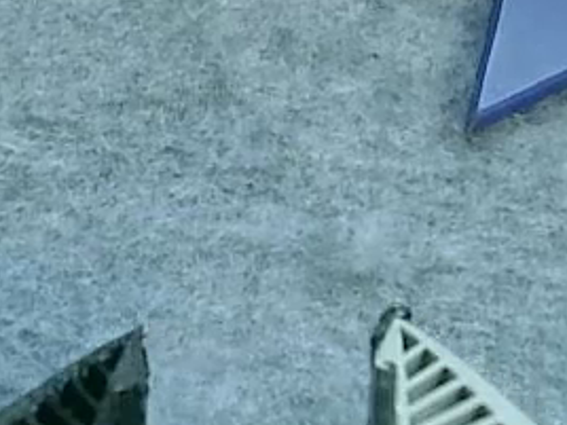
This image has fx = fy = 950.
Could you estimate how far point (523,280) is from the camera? 8.2 inches.
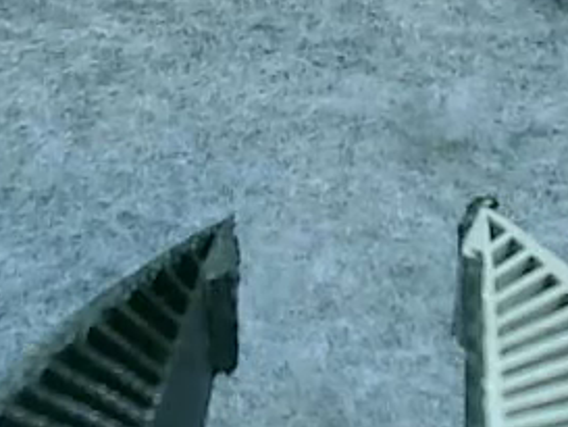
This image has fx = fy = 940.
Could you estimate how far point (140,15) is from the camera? 8.5 inches.
